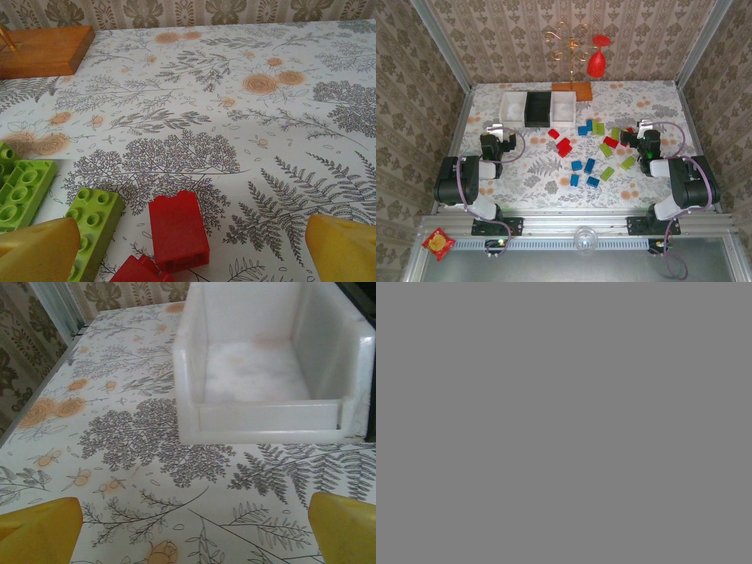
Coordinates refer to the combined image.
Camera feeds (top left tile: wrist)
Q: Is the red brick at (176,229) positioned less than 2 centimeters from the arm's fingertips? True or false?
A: false
